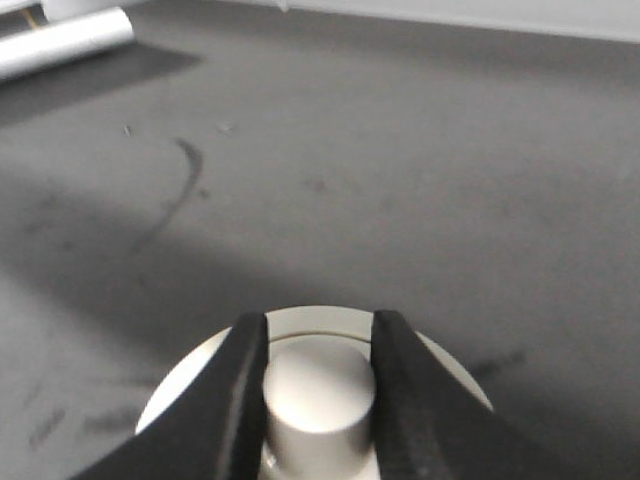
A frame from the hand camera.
Give me the range from the camera to the point at <100, 75>. I need it in millimeters.
601 mm
how far apart the point at <586, 313> and the point at <602, 479>
I need it in millimeters.
87 mm
distance the point at <487, 448> and the central knob at pixel <320, 392>
I need it in millimeters.
44 mm
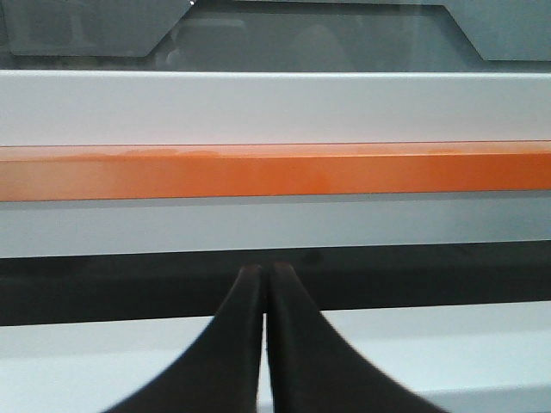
Give me the range from the camera to the point at <275, 153>. I need it in millimeters.
214 mm
how far apart the point at <448, 200> and the orange rail at pixel <275, 170>
I need it in millimeters.
101 mm
distance the point at <114, 138> and the point at <275, 153>
I need it in millimeters.
83 mm
